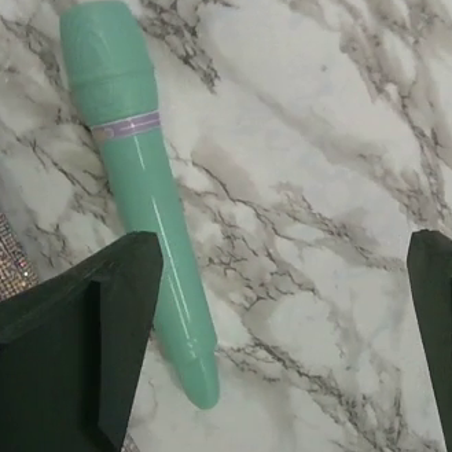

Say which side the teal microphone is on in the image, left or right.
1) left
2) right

1

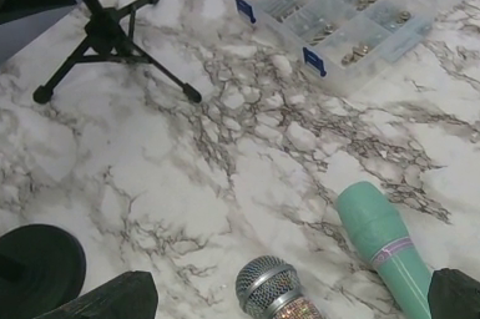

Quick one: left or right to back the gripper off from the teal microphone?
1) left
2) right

1

